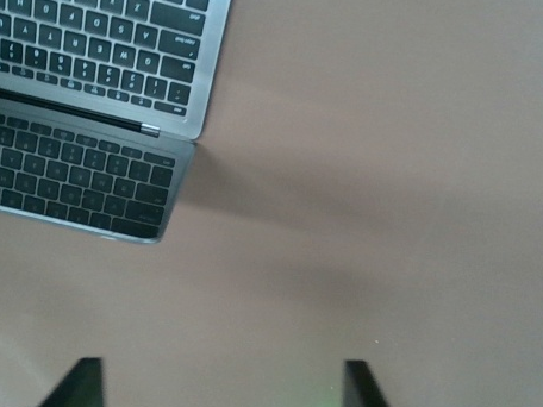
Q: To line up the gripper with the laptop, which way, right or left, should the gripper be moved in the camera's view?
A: Left
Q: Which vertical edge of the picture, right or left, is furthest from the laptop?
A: Right
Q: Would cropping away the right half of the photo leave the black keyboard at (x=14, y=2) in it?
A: Yes
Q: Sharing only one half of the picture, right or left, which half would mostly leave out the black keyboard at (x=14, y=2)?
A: Right
